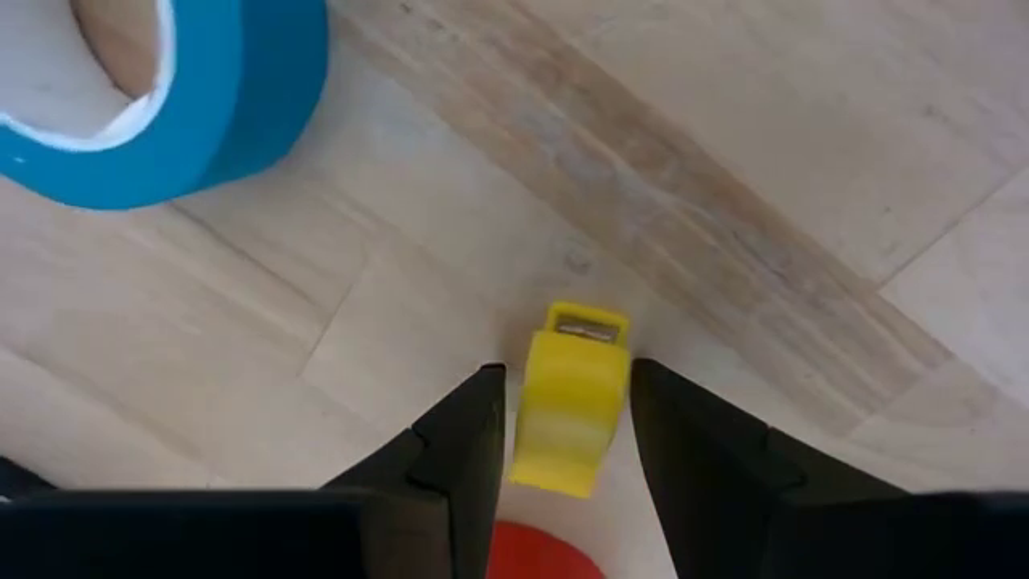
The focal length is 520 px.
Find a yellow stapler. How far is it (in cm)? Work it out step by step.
Location: (566, 394)
Opposite edges: (551, 491), (592, 306)
Apparent span = √((592 - 551)² + (491 - 306)²) = 189 px
Actual span ≈ 3.7 cm
Distance from the camera = focal length · actual span / apparent span = 520 · 3.7 / 189 = 10.2 cm
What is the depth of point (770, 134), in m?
0.087
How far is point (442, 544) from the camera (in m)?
0.054
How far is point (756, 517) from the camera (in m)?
0.060
